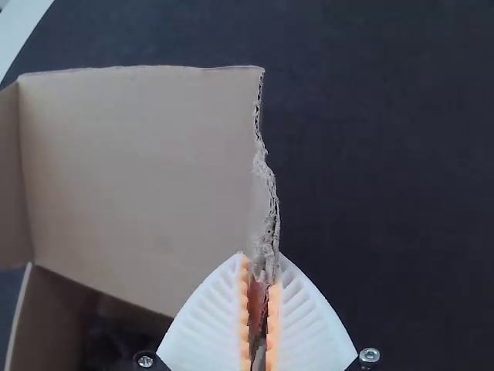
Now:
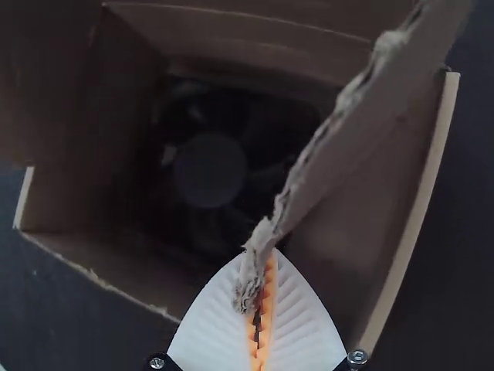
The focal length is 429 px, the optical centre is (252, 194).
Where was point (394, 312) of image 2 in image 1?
out of view
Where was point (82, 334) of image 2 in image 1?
out of view
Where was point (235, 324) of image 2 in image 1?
moved
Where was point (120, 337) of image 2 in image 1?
out of view
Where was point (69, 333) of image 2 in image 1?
out of view
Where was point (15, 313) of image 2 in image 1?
out of view
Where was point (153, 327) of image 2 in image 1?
out of view
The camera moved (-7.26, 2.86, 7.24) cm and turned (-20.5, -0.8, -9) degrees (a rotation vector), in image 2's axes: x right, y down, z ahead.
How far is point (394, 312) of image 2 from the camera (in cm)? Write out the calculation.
Match in image 1: out of view, so can't triangulate
Depth ≈ 21.7 cm
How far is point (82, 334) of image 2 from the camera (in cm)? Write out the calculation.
Match in image 1: out of view, so can't triangulate
Depth ≈ 26.7 cm
